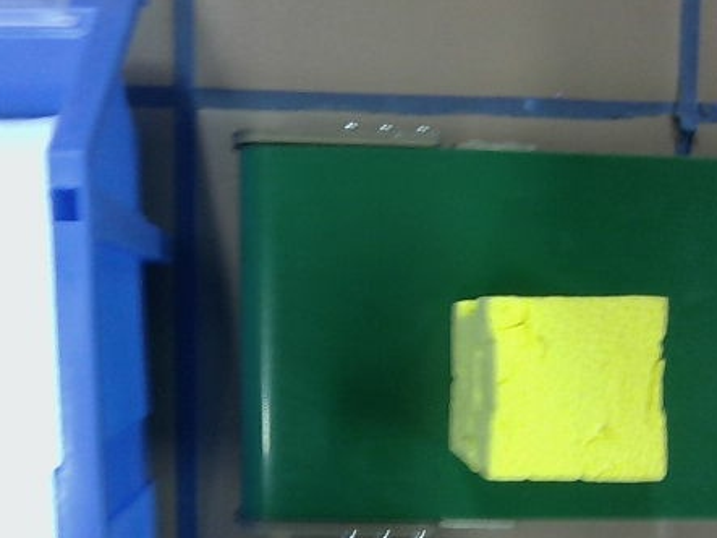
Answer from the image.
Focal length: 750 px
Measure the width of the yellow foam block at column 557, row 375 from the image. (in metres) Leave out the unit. 0.075
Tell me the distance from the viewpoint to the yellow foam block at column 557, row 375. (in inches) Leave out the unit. 9.9
